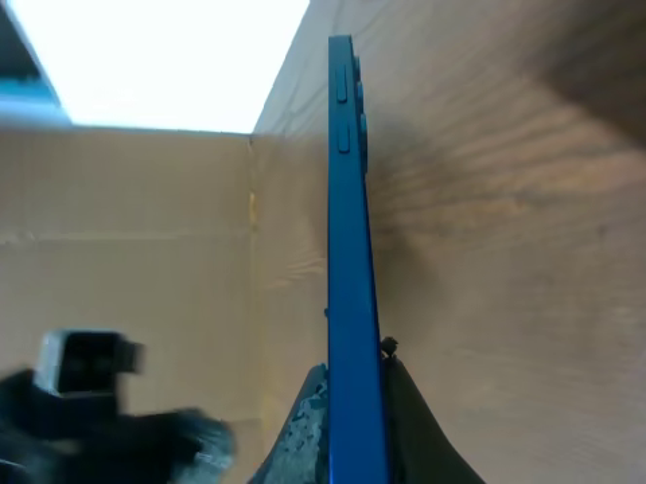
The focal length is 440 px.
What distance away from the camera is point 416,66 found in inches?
12.41

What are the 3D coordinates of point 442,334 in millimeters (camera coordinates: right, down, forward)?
(81, 62, 291)

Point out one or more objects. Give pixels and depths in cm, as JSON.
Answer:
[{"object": "phone", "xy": [350, 242], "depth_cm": 8.7}]

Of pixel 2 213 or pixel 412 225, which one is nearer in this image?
pixel 412 225

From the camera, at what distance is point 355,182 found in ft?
0.317

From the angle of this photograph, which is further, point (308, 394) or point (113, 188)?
point (113, 188)

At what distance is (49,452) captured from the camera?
26.7cm

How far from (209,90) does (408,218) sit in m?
0.566

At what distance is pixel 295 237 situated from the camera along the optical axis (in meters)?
0.621

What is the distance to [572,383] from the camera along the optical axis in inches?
7.64

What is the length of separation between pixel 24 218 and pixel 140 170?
20.7 cm

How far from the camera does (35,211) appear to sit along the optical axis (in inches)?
30.81

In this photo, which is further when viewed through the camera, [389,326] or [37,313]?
[37,313]

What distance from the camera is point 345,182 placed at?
0.097 metres

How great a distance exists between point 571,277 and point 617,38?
0.103 metres

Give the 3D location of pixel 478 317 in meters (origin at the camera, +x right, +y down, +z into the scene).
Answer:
(0.093, 0.046, 0.257)

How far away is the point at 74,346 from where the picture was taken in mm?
292

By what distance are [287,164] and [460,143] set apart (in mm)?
414
